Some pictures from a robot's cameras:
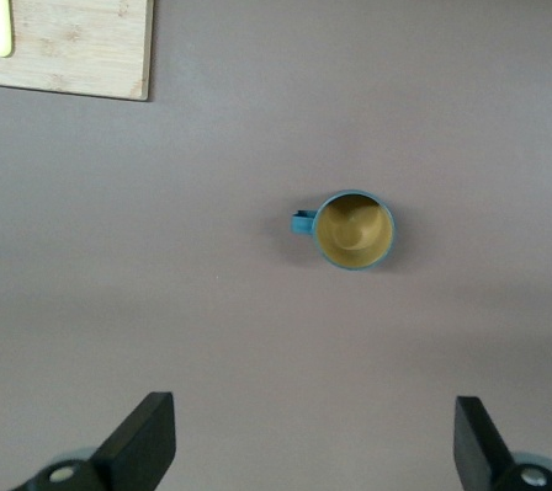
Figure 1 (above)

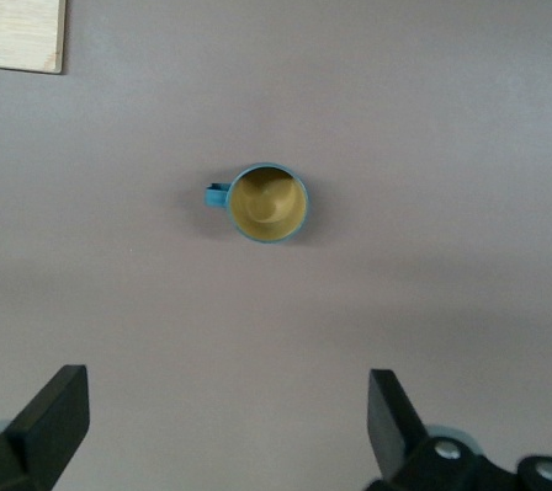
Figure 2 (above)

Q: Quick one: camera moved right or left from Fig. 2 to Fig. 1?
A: Left.
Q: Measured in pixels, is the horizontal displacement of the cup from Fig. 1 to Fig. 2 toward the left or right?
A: Left.
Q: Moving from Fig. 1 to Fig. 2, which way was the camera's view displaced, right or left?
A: Right.
